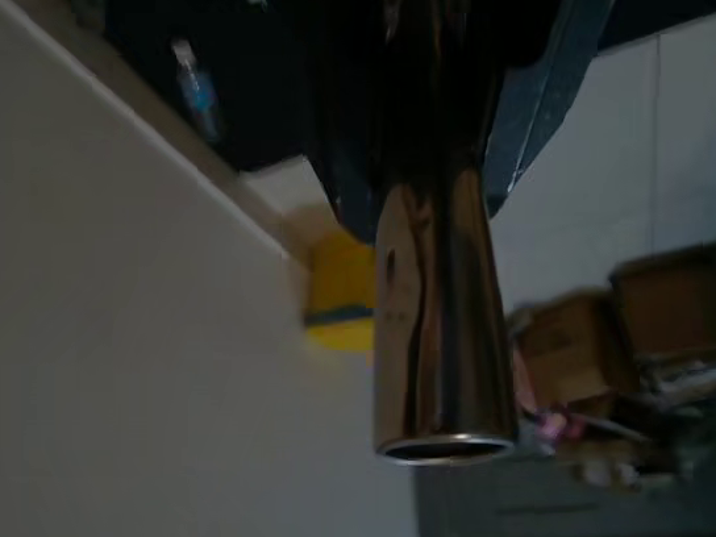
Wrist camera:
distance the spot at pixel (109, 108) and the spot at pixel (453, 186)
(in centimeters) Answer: 92.0 cm
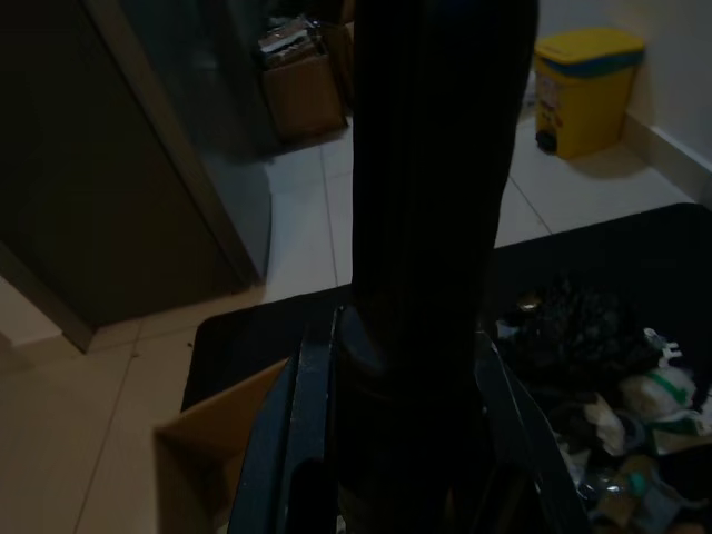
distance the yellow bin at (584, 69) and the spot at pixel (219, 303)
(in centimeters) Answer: 97.0 cm
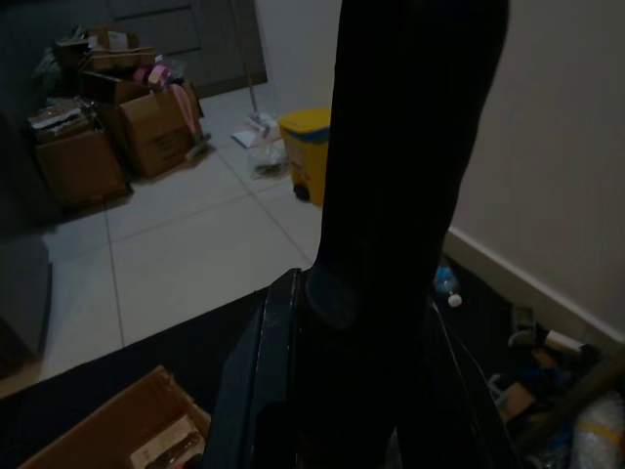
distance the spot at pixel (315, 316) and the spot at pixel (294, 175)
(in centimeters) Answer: 122.1 cm
